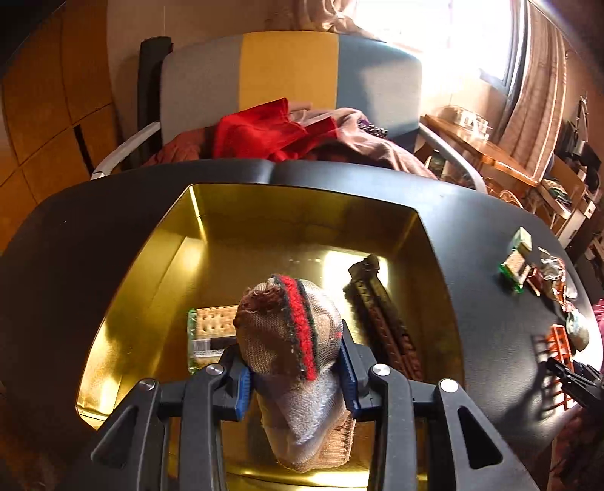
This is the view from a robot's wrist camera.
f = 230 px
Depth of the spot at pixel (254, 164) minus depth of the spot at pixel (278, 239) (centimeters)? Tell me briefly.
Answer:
14.0 cm behind.
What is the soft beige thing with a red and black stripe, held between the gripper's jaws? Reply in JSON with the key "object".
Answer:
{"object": "sock"}
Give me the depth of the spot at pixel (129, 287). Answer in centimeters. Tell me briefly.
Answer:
Its depth is about 16.4 cm.
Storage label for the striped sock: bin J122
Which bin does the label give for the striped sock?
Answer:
The label gives bin J122 for the striped sock.
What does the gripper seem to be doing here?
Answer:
Moving a sock into or out of a gold box
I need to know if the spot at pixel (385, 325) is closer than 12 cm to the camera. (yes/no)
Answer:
no
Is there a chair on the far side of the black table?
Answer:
Yes, there is a chair behind the table.
